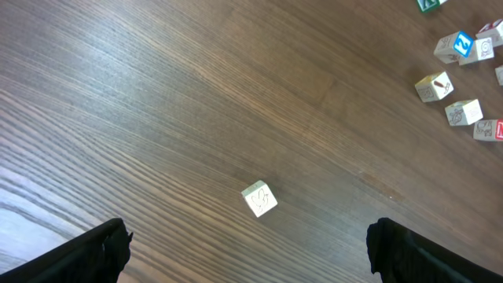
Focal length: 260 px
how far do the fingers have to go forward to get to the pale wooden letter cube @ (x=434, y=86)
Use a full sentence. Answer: The forward offset of the pale wooden letter cube @ (x=434, y=86) from the gripper's fingertips along the gripper's axis is 28.4 cm.
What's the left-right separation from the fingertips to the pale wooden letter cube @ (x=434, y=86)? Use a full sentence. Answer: For the fingers to line up with the pale wooden letter cube @ (x=434, y=86), the hand should shift 25.7 cm right.
